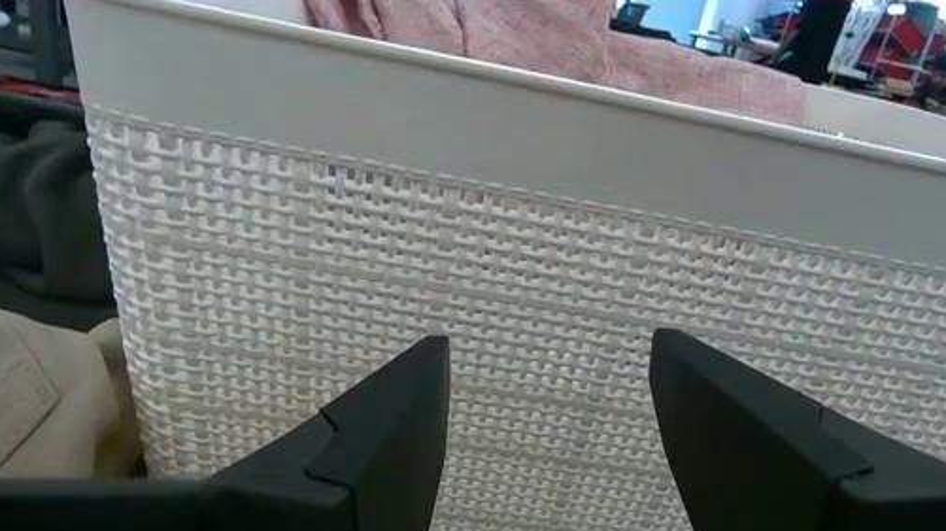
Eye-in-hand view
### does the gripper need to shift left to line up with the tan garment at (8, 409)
yep

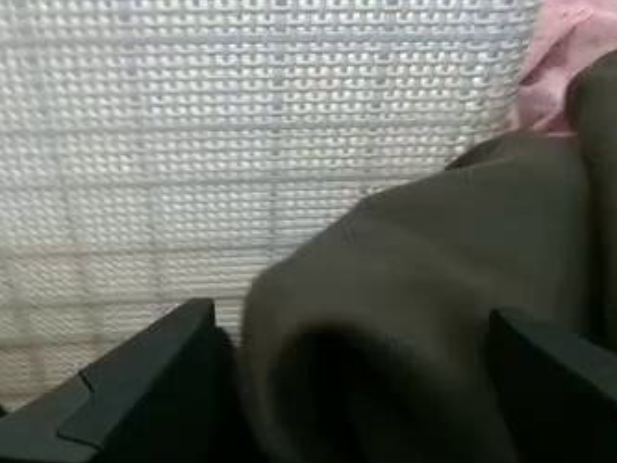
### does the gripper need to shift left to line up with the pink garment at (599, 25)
nope

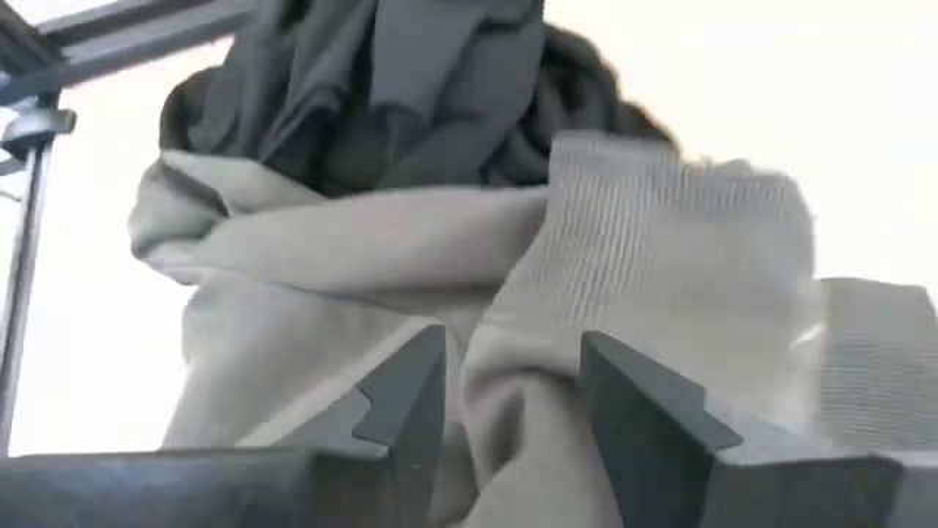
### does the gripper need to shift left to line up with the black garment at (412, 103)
yep

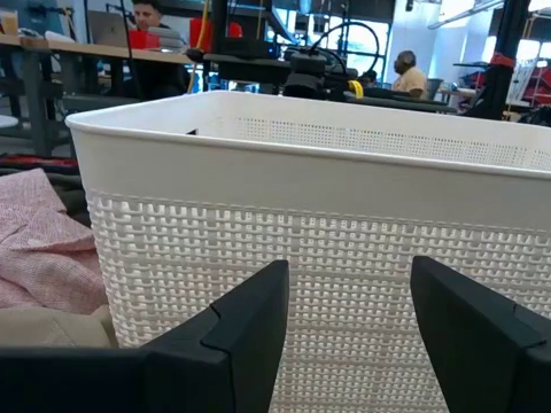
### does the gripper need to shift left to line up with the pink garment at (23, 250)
yep

